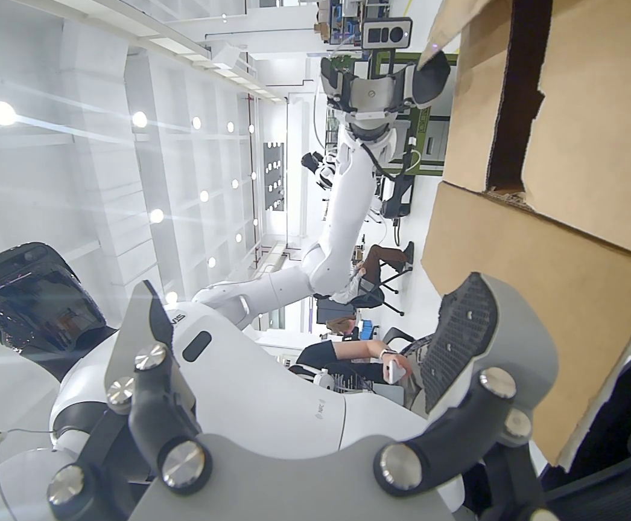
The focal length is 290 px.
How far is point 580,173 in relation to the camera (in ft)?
0.47

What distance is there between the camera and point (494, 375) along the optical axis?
0.226 feet

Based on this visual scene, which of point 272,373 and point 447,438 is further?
point 272,373

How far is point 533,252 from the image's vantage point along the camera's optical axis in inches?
7.44

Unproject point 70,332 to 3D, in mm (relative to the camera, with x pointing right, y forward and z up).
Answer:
(-439, 478, -129)

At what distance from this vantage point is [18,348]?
0.43 m

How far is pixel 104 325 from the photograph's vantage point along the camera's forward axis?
21.20 inches

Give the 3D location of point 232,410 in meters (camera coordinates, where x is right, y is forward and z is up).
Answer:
(-0.123, 0.406, -0.219)

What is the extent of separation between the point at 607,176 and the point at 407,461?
16.1 cm

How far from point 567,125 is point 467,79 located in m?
0.20

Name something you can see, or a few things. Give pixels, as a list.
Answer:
- box wall (605,80)

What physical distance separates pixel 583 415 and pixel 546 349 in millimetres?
125

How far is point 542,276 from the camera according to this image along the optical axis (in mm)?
180

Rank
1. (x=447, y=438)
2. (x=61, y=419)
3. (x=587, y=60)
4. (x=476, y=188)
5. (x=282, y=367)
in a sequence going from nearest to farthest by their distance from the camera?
1. (x=447, y=438)
2. (x=587, y=60)
3. (x=476, y=188)
4. (x=61, y=419)
5. (x=282, y=367)

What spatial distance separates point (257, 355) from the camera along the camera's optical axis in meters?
0.51

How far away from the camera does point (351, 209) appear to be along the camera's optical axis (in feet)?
1.91

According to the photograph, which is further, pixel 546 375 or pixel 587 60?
pixel 587 60

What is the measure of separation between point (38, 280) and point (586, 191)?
0.71m
